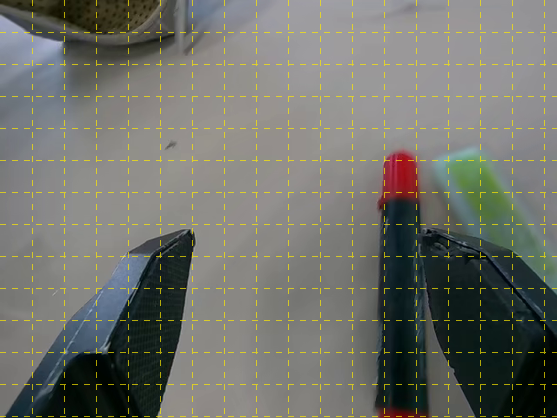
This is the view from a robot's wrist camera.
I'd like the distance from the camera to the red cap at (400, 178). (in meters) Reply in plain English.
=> The red cap at (400, 178) has a depth from the camera of 0.154 m.
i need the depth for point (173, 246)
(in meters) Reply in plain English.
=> Point (173, 246) sits 0.085 m from the camera.
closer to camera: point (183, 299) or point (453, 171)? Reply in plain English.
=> The nearer to the camera, of point (183, 299) and point (453, 171), is point (183, 299).
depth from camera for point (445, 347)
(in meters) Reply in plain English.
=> The distance from the camera to point (445, 347) comes out to 0.083 m.
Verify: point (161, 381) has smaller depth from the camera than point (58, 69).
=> Yes.
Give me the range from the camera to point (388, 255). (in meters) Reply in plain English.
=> From the viewpoint of this photo, point (388, 255) is 0.140 m away.
